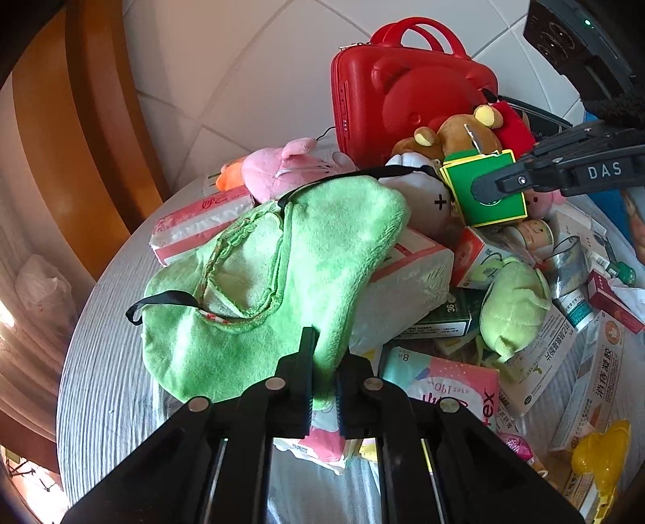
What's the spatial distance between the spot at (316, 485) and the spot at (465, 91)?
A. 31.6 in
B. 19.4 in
B
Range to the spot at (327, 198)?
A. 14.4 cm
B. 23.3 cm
A
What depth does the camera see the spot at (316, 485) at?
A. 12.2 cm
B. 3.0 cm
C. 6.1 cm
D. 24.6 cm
A
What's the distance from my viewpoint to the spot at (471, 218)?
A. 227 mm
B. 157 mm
B
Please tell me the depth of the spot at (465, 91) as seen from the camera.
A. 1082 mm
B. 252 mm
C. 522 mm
B
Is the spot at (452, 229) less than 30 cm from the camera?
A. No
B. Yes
B
